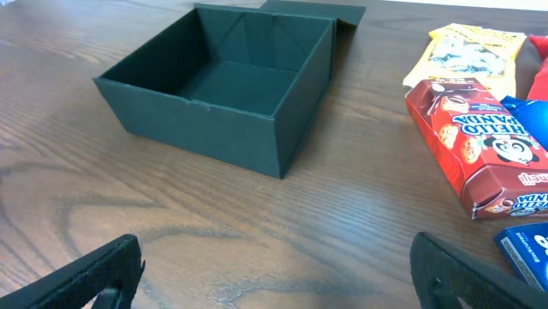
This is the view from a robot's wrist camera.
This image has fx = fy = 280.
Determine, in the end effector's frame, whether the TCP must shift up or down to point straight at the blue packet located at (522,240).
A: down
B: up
A: down
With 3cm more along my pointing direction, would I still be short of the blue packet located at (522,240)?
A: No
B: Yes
B: Yes
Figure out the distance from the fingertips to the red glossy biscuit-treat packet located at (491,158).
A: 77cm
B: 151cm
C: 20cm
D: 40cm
C: 20cm
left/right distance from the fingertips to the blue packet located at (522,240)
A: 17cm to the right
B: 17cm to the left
A: 17cm to the right
